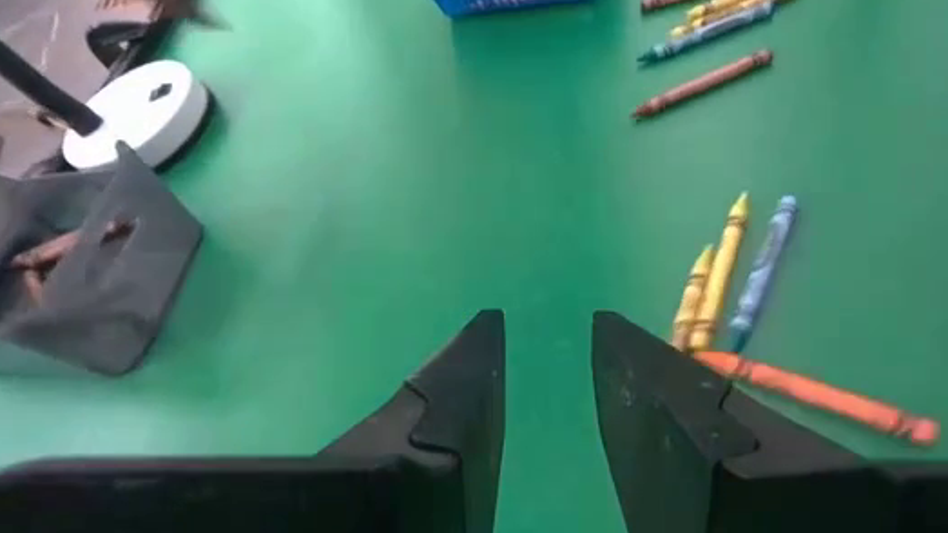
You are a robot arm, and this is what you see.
vertical distance from gripper axis to the orange crayon at [818, 396] (end-effector frame)? -> 9.0 centimeters down.
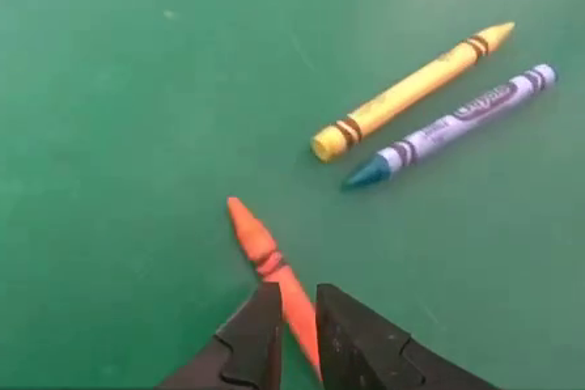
vertical distance from gripper axis to the yellow crayon at [414, 89] (end-effector frame)? -> 5.1 centimeters up.
